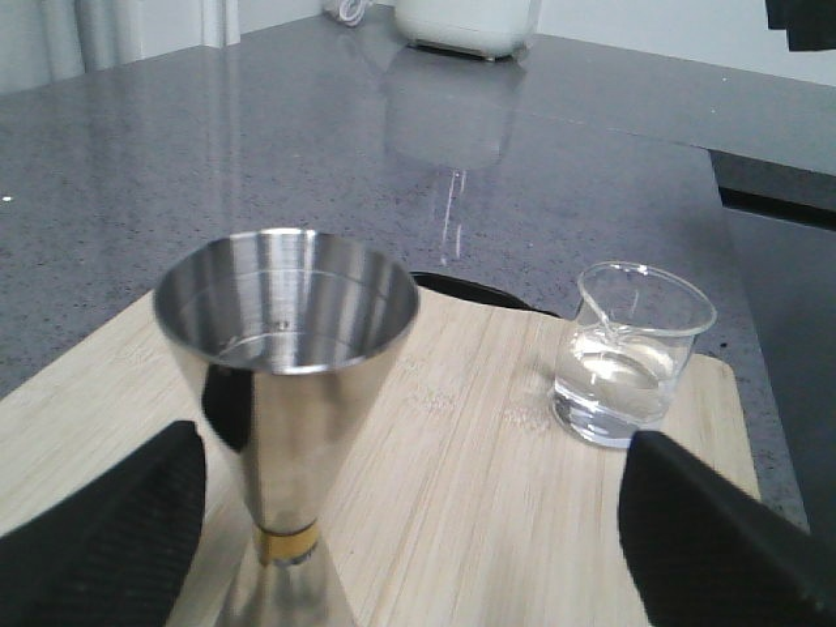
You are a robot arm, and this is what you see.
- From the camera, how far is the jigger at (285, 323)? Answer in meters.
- Roughly 0.142 metres.
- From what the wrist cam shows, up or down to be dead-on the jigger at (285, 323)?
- Head up to aim at the jigger at (285, 323).
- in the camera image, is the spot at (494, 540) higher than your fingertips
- No.
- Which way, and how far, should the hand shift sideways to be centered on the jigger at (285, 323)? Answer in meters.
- I'd say 0.029 metres left.
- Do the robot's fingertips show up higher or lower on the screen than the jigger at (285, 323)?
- In the picture, the robot's fingertips appear lower than the jigger at (285, 323).
